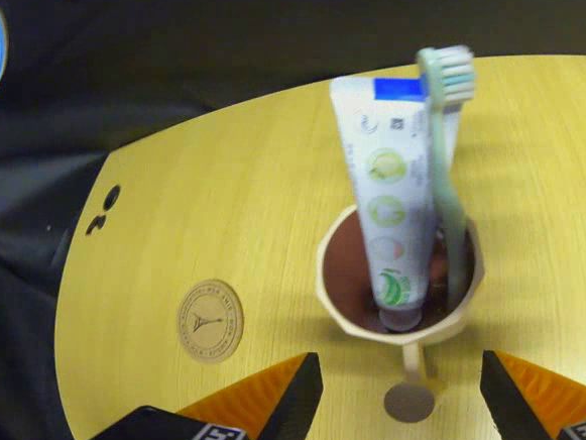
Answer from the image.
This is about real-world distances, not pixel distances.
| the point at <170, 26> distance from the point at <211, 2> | 6.2 cm. |
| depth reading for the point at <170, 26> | 28.3 cm. |
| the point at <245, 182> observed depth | 36.6 cm. |
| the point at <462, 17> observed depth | 23.0 cm. |
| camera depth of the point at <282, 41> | 31.2 cm. |
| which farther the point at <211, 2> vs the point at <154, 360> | The point at <154, 360>. |
